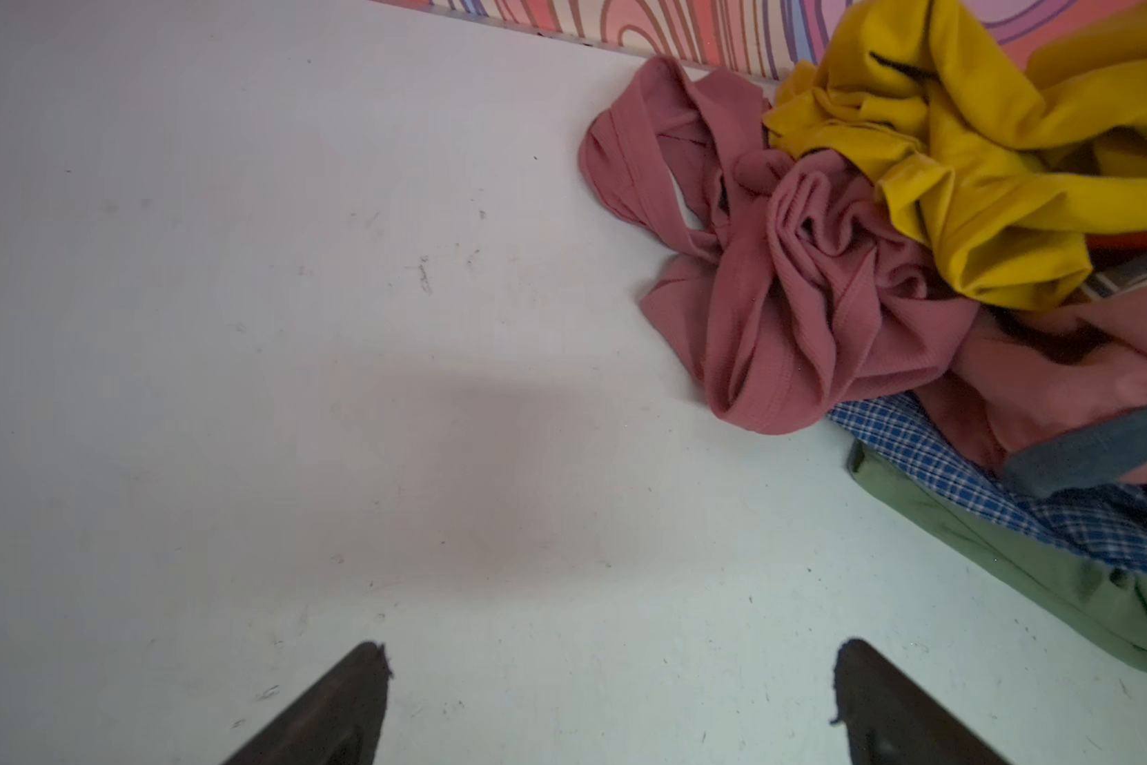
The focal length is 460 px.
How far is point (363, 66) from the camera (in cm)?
29.5
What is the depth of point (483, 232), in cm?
26.8
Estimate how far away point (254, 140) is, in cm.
25.9
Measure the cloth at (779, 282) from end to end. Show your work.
Physical span ≈ 20.6 cm
Edge pixels: (619, 98), (876, 395)
Span in the image = sqrt((876 - 619)^2 + (395 - 98)^2) = 393 px
